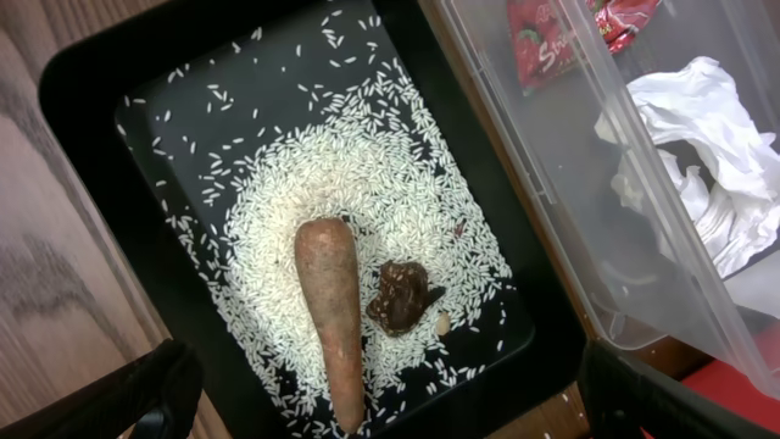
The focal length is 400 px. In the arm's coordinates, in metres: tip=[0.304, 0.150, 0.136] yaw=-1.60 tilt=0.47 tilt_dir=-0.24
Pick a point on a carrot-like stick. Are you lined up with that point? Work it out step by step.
Carrot-like stick: pixel (333, 306)
Where the gripper would land: (363, 276)
Gap right in the picture ≈ -0.018 m
Gap up in the picture ≈ -0.012 m
Picture right, in the arm's axes = (cos(yaw), sin(yaw)) = (cos(-1.60), sin(-1.60)) = (-0.029, -1.000)
Picture up, in the arm's axes = (-sin(yaw), cos(yaw)) = (1.000, -0.029)
Move = gap right · picture right + gap up · picture up = -0.018 · (-0.029, -1.000) + (-0.012) · (1.000, -0.029) = (-0.011, 0.018) m
New position = tip + move = (0.304, 0.150) + (-0.011, 0.018) = (0.293, 0.168) m
Length of the move = √((-0.011)² + 0.018²) = 0.021 m
Lined up (within 0.02 m)? 0.021 ≥ 0.02, so no
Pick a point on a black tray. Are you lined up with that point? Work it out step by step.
Black tray: pixel (84, 85)
Where the gripper would land: (363, 276)
Gap right in the picture ≈ -0.144 m
Gap up in the picture ≈ 0.102 m
Picture right, in the arm's axes = (cos(yaw), sin(yaw)) = (cos(-1.60), sin(-1.60)) = (-0.029, -1.000)
Picture up, in the arm's axes = (-sin(yaw), cos(yaw)) = (1.000, -0.029)
Move = gap right · picture right + gap up · picture up = -0.144 · (-0.029, -1.000) + 0.102 · (1.000, -0.029) = (0.106, 0.141) m
New position = tip + move = (0.304, 0.150) + (0.106, 0.141) = (0.410, 0.291) m
Length of the move = √(0.106² + 0.141²) = 0.176 m
Lined up (within 0.02 m)? 0.176 ≥ 0.02, so no
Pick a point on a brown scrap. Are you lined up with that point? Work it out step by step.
Brown scrap: pixel (402, 296)
Where the gripper would land: (363, 276)
Gap right in the picture ≈ 0.021 m
Gap up in the picture ≈ -0.009 m
Picture right, in the arm's axes = (cos(yaw), sin(yaw)) = (cos(-1.60), sin(-1.60)) = (-0.029, -1.000)
Picture up, in the arm's axes = (-sin(yaw), cos(yaw)) = (1.000, -0.029)
Move = gap right · picture right + gap up · picture up = 0.021 · (-0.029, -1.000) + (-0.009) · (1.000, -0.029) = (-0.010, -0.021) m
New position = tip + move = (0.304, 0.150) + (-0.010, -0.021) = (0.294, 0.129) m
Length of the move = √((-0.010)² + (-0.021)²) = 0.023 m
Lined up (within 0.02 m)? 0.023 ≥ 0.02, so no
